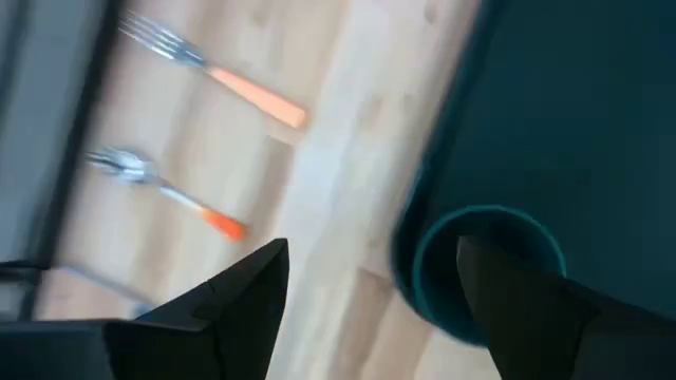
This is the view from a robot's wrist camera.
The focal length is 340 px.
the fork at <146, 31> forward distance from tips along the tool axis (inches)	12
the orange handle at <276, 106> distance (gripper tips) (inches)	10
Tool tip up/down in camera frame to the fork at <146, 31>	up
